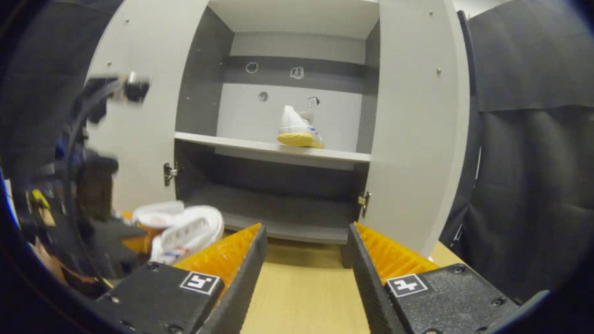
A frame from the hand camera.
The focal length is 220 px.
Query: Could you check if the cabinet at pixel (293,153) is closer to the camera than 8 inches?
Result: no
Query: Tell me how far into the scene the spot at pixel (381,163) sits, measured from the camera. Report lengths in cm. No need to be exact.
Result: Roughly 36 centimeters.
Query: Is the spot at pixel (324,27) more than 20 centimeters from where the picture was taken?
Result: yes
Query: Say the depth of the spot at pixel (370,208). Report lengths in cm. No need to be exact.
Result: Looks like 38 centimeters.
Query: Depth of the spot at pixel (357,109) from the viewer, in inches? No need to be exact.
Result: Roughly 26 inches.
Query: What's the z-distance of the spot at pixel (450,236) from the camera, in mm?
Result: 986 millimeters.
